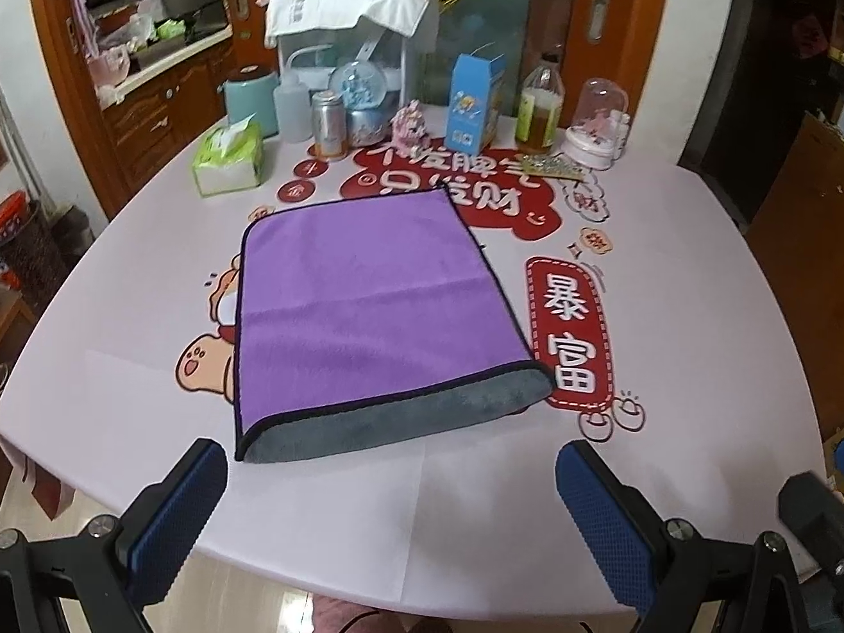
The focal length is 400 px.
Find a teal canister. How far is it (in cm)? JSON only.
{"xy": [252, 86], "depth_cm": 57.4}
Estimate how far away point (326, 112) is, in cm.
53.9
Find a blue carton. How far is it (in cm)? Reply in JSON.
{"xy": [476, 89], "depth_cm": 53.0}
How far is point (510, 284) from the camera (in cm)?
44.7
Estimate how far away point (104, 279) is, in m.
0.450
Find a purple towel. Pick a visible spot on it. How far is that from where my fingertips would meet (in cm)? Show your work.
Where the fingertips would meet: at (386, 434), depth ≈ 13.1 cm
Purple towel: at (380, 329), depth ≈ 39.8 cm
Forward = object depth − fingertip depth = 39.8 − 13.1 = 26.7 cm
Right of the fingertips ≈ -0.7 cm
Down from the fingertips ≈ -3.7 cm
Distance = √(forward² + right² + down²) = √(26.7² + (-0.7)² + (-3.7)²) = 27.0 cm
